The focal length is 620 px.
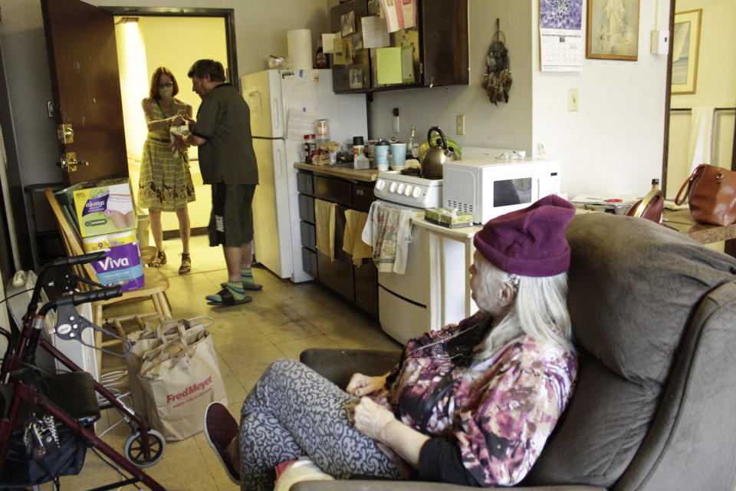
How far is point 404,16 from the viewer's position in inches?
131

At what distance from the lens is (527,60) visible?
2.91 m

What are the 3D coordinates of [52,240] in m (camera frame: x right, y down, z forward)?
(-2.15, -0.03, 4.20)

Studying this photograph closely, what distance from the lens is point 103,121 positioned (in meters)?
4.12

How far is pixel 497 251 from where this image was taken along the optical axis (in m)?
1.32

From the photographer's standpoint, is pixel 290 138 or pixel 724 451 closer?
pixel 724 451

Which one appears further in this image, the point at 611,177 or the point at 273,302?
the point at 273,302

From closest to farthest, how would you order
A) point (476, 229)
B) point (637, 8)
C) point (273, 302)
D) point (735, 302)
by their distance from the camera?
point (735, 302) < point (476, 229) < point (637, 8) < point (273, 302)

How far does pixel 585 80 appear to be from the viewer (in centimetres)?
306

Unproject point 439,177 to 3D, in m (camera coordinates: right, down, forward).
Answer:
(0.34, -0.32, 2.93)

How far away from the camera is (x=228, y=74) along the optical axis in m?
4.90

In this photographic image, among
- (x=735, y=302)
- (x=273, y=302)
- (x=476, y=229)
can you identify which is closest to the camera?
(x=735, y=302)

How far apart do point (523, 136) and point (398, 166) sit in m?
0.70

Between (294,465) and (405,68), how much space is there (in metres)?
2.58

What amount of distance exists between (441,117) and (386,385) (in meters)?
2.34

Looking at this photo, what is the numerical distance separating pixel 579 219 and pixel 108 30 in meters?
3.93

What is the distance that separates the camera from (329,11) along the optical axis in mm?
5004

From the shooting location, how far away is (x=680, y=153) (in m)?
4.72

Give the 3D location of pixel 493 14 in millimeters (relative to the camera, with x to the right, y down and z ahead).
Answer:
(626, -1150, 3080)

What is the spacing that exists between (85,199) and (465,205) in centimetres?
160

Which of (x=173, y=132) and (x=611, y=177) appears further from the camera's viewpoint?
(x=173, y=132)

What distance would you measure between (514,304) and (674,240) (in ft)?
1.11

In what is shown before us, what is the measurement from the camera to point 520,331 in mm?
1338
